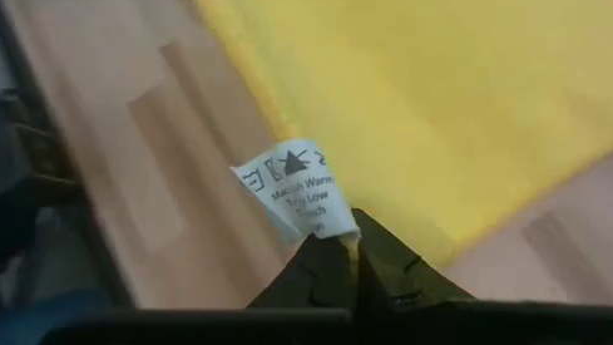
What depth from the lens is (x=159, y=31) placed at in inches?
12.40

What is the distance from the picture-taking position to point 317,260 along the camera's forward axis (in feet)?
0.25

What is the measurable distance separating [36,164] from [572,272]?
1.089ft

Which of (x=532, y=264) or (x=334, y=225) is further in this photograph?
(x=532, y=264)

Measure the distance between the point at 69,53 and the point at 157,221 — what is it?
16.4 cm

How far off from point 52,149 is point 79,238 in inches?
2.58

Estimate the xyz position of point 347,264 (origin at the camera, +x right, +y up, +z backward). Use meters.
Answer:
(0.008, -0.018, -0.081)

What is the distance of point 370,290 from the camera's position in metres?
0.07

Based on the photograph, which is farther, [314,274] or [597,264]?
[597,264]

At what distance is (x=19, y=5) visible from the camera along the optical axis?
0.34 m

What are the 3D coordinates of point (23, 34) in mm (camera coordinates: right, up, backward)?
(-241, 117, -333)

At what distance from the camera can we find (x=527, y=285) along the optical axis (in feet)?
0.80

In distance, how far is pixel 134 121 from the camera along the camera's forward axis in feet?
0.99

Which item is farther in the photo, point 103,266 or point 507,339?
point 103,266

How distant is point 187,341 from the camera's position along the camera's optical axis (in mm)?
36

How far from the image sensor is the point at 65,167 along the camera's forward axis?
28.1cm

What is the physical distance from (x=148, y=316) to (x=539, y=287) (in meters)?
0.26

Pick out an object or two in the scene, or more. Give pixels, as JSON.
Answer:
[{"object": "white care tag", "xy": [298, 192]}]
